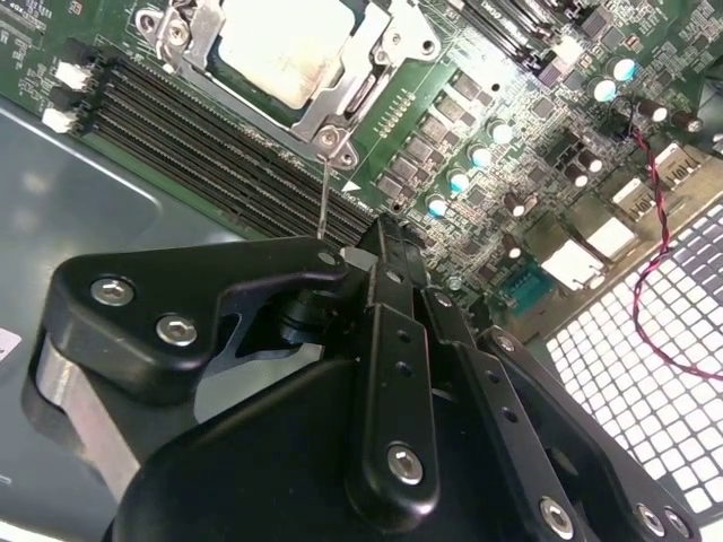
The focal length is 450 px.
In camera coordinates, the cpu cover at 379,62 has a depth of 0.174 metres.
The range from the camera to the spot at pixel 284,315 is 0.106 metres.
Along the camera's viewing axis, the spot at pixel 476,173 is 0.200 metres out.
Out of the spot at pixel 451,288 and the spot at pixel 131,312, closest to the camera is the spot at pixel 131,312.
